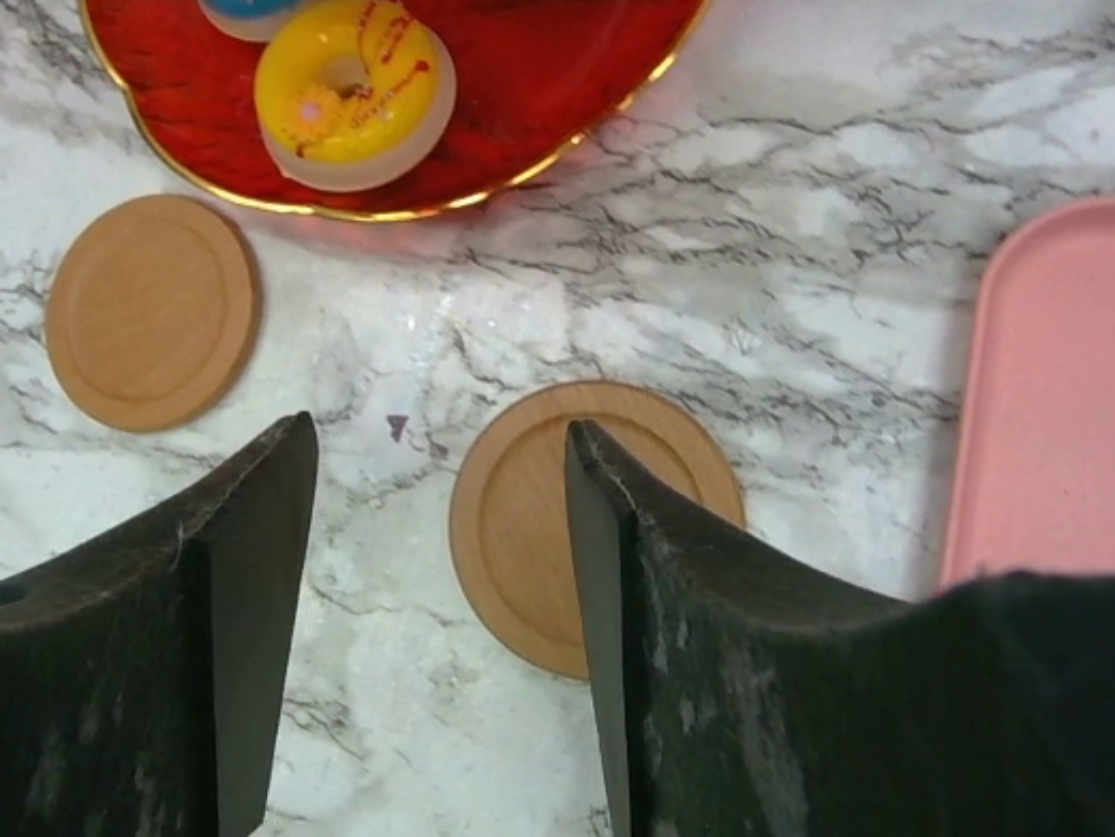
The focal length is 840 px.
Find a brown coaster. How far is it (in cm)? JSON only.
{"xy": [155, 302], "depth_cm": 31.1}
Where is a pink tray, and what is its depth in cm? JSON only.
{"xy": [1049, 495], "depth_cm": 22.8}
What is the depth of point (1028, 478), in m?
0.23
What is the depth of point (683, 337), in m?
0.27
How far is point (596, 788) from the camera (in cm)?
24.9
